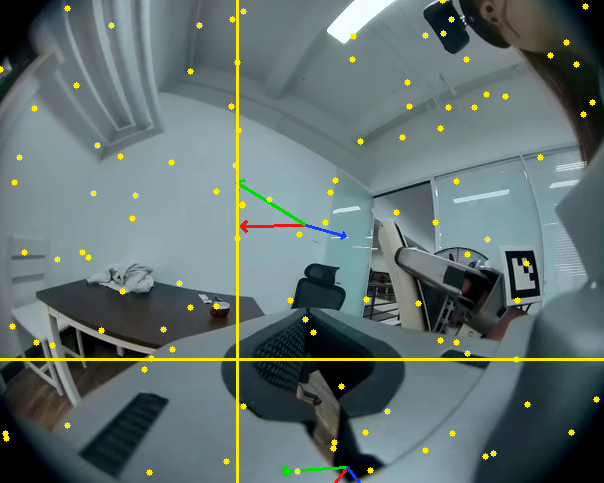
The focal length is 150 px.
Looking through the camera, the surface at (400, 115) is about 1.89 m away.
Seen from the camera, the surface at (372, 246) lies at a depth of 2.39 m.
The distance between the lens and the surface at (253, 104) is 1.71 m.
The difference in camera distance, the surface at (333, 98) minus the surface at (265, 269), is 0.39 m.
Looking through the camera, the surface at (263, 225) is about 1.54 m away.
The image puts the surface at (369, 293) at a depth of 2.62 m.
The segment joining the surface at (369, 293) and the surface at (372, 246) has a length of 0.93 m.
